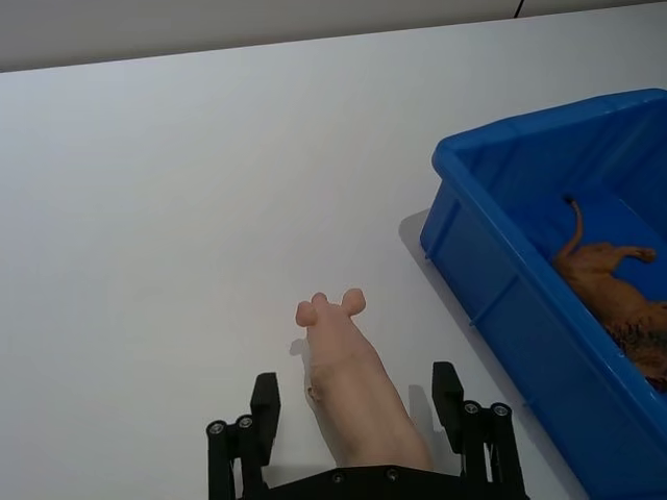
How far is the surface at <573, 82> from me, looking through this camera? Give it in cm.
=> Roughly 38.1 cm.
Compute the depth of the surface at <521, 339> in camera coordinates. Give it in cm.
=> Roughly 18.5 cm from the viewpoint.
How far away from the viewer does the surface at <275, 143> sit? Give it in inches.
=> Depth: 11.2 in.
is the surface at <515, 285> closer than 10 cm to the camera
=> Nope
